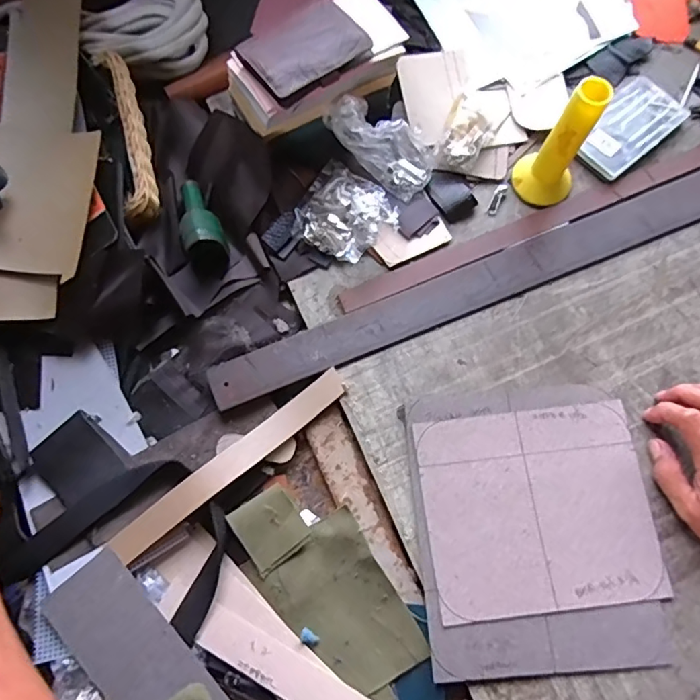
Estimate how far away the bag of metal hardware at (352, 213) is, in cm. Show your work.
Edge pixels: (323, 172), (398, 226)
Physical size ≈ 9.0 cm
Size in the image = √((398 - 323)² + (226 - 172)²) = 92 px
Focal length ≈ 520 px
Depth = focal length · physical size / size in the image = 520 · 9.0 / 92 = 50.9 cm
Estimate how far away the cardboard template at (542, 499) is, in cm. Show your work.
Edge pixels: (426, 528), (647, 497)
Physical size ≈ 18.9 cm
Size in the image = √((647 - 426)² + (528 - 497)²) = 223 px
Depth = focal length · physical size / size in the image = 520 · 18.9 / 223 = 44.1 cm
